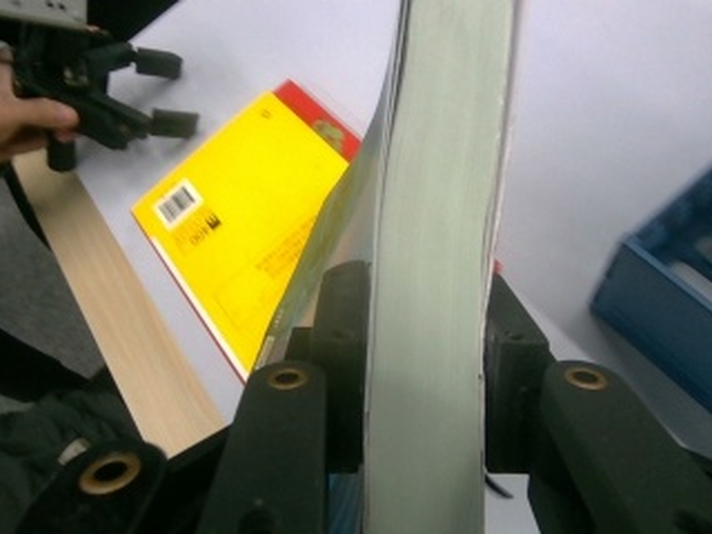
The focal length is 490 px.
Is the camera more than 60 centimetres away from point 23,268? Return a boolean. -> True
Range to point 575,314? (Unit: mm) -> ~287 millimetres.
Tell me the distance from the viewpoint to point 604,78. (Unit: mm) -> ~342 millimetres.
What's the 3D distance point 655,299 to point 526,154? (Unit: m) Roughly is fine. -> ~0.15 metres.
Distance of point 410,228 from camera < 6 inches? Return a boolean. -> True
